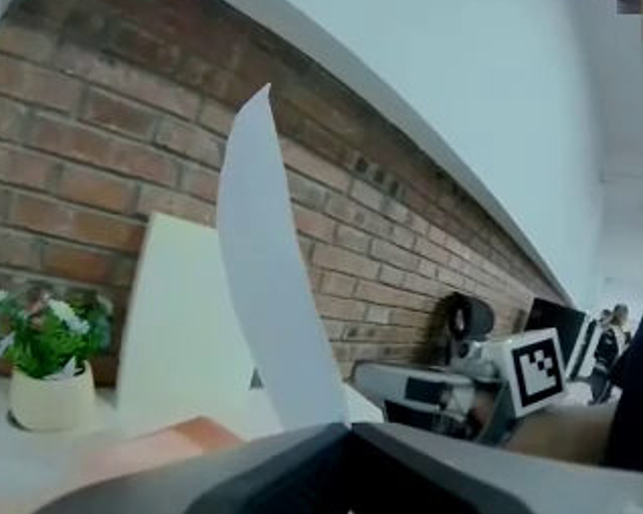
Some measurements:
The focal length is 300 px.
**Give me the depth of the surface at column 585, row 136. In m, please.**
1.56 meters.

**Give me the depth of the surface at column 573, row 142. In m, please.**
1.37 meters.

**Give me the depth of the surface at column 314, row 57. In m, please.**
0.50 meters.

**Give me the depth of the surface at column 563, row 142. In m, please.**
1.24 meters.

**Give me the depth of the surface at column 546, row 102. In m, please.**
1.00 meters.

